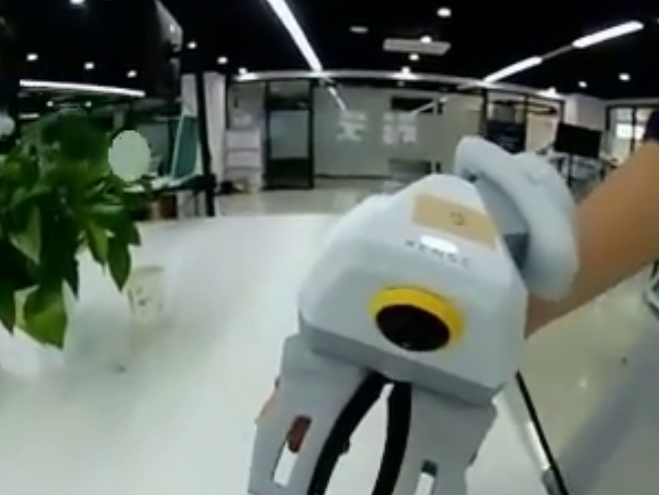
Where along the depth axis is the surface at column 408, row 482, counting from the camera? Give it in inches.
5.8 inches
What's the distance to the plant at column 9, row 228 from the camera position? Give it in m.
0.414 meters
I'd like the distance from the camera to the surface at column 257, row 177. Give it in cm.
629.1 centimeters
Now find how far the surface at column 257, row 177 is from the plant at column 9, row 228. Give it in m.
5.983 meters
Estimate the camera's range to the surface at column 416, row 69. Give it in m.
6.024 meters
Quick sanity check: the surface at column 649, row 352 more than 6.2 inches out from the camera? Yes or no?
yes
